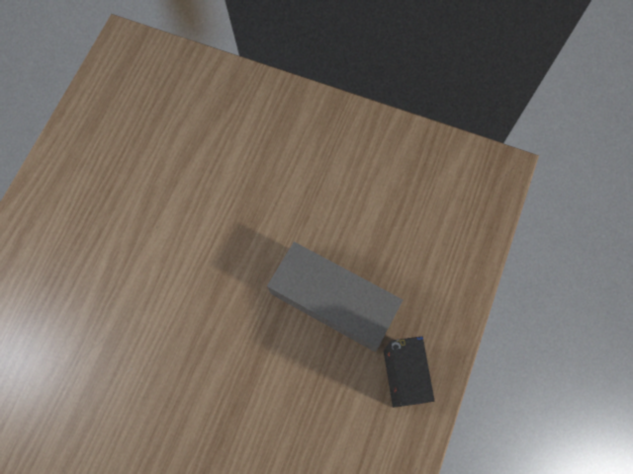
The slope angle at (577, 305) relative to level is 0°.
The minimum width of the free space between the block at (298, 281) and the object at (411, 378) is 7mm.
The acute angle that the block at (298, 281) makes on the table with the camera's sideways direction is 29°.
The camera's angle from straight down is 17°.
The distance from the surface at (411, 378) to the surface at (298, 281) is 154mm.
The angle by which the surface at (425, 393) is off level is 0°.
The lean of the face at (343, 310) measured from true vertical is 90°.
